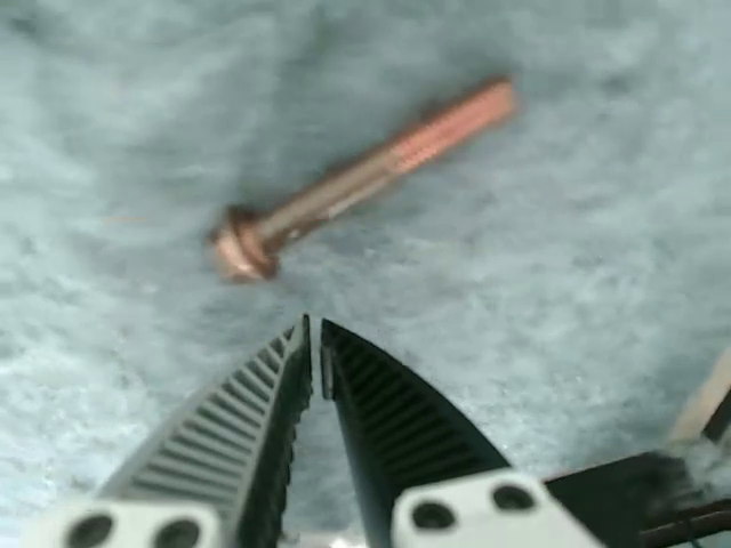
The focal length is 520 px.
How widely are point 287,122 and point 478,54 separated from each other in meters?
0.042

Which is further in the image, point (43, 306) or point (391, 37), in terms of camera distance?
point (43, 306)

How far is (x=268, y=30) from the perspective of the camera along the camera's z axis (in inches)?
4.06

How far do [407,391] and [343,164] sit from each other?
0.176 ft

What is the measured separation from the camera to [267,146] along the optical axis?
11.9 cm

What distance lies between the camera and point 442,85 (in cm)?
10.8

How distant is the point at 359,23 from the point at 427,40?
0.014m

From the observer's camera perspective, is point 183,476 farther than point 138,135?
No

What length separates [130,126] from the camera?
11.8 cm

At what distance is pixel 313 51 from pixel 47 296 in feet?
0.358

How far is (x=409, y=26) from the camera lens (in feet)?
0.335

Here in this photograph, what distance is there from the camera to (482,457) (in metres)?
0.084

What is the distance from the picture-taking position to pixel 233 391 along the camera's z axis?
0.332 ft

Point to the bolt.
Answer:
(366, 176)

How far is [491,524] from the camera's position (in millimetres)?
68

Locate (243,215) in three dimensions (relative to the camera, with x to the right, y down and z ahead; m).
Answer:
(-0.028, -0.014, 0.129)

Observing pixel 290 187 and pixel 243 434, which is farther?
pixel 290 187

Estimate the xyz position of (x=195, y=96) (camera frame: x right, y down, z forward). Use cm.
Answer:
(-3.5, -3.8, 11.2)
